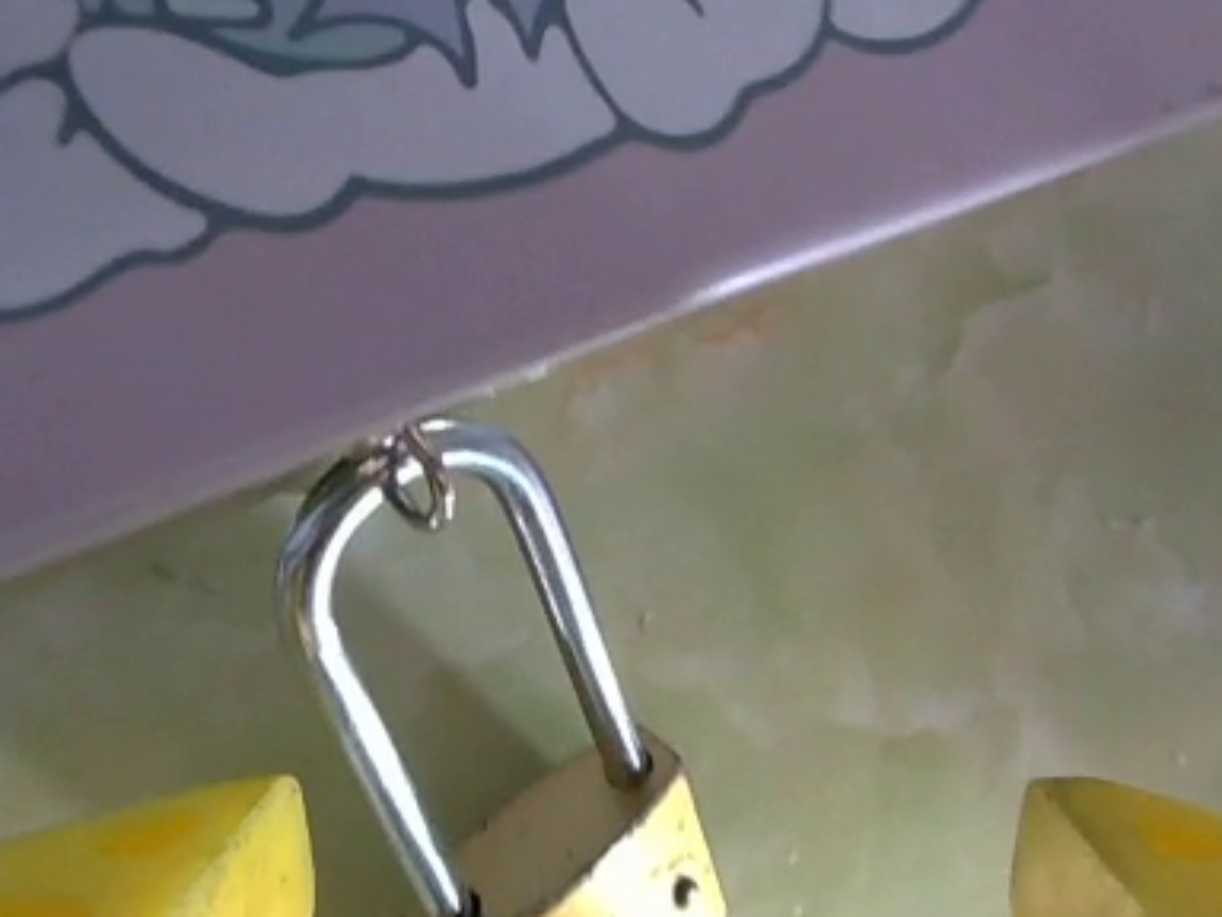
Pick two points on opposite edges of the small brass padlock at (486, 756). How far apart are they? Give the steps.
Physical span ≈ 2.5 cm
Endpoints: (377, 809), (621, 692)
Apparent span = √((621 - 377)² + (809 - 692)²) = 271 px
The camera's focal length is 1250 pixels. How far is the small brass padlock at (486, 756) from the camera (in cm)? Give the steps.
Distance from the camera = focal length × physical span / apparent span = 1250 × 2.5 / 271 = 11.5 cm
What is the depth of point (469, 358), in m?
0.062
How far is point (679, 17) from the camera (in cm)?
7.1
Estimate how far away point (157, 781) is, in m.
0.119
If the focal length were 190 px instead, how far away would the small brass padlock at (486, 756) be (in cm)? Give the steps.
Distance from the camera = focal length × physical span / apparent span = 190 × 2.5 / 271 = 1.8 cm
